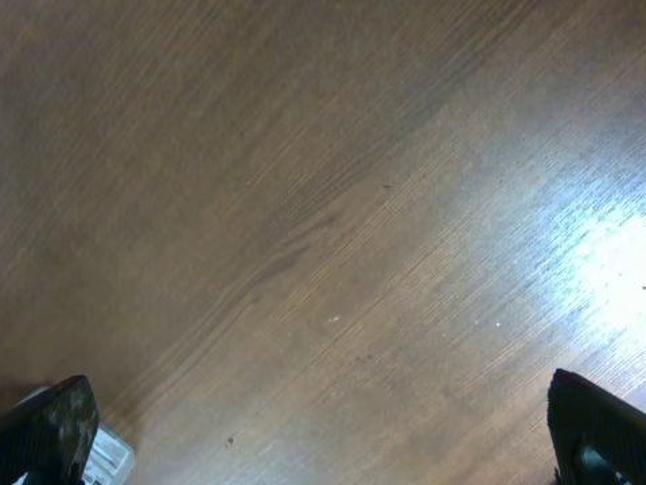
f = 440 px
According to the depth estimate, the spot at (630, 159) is 33.8 centimetres from the camera.
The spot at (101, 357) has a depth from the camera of 38.6 centimetres.
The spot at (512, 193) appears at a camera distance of 34.6 centimetres.
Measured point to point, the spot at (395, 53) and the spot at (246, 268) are 20.4 centimetres apart.
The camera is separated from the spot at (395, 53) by 32.5 centimetres.
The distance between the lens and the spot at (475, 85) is 32.9 centimetres.
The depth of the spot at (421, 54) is 32.5 centimetres.
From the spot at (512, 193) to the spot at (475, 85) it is 8.7 centimetres.
